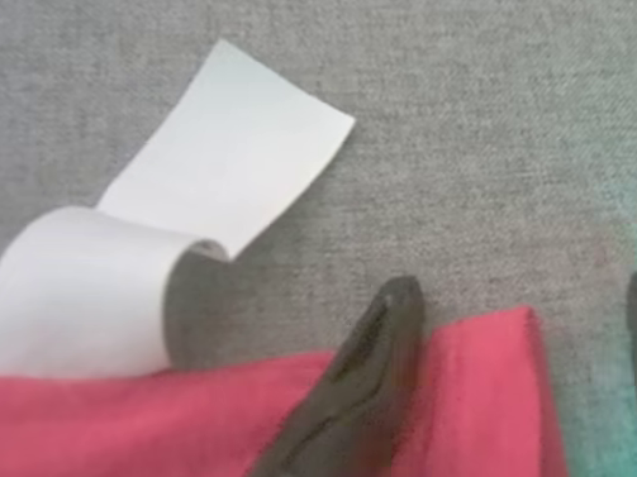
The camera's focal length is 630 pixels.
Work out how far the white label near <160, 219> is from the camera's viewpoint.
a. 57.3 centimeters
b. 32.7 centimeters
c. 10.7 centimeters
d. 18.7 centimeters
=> c. 10.7 centimeters
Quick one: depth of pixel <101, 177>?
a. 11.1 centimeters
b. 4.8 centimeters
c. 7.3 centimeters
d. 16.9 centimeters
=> a. 11.1 centimeters
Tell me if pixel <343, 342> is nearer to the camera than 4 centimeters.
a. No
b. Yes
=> a. No
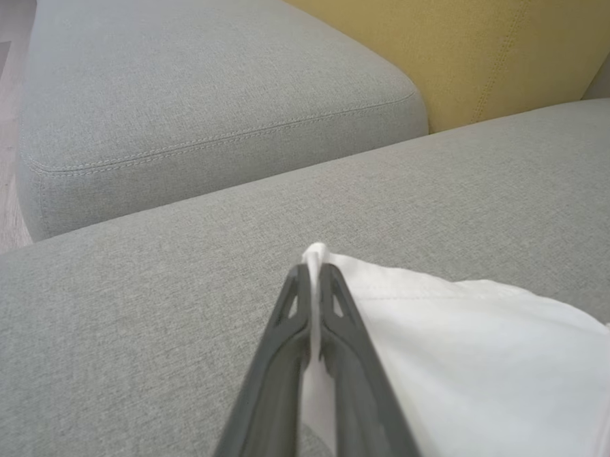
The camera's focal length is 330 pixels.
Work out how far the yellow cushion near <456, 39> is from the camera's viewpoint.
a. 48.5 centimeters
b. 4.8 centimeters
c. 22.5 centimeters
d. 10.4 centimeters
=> a. 48.5 centimeters
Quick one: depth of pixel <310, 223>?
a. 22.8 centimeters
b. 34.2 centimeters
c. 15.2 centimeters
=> a. 22.8 centimeters
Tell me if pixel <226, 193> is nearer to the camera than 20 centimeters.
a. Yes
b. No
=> b. No
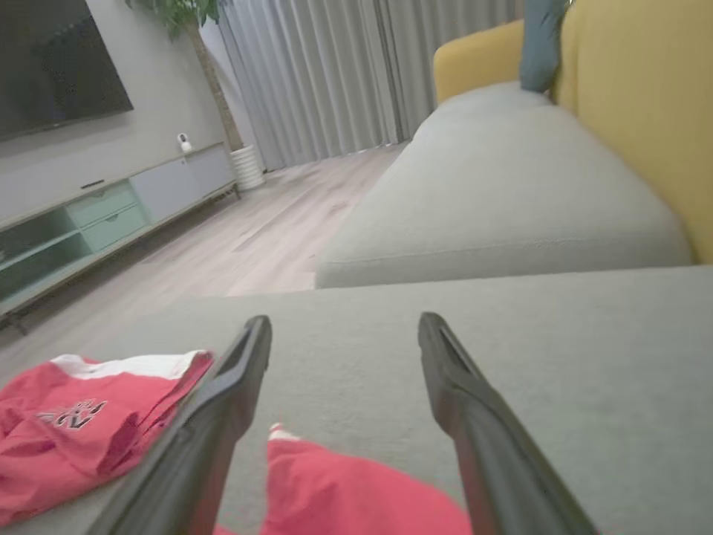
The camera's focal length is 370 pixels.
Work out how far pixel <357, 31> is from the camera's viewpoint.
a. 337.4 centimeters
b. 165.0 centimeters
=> a. 337.4 centimeters
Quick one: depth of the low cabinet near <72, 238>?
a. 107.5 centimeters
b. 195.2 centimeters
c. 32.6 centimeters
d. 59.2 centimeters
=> b. 195.2 centimeters
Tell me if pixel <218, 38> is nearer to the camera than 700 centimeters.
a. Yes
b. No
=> a. Yes
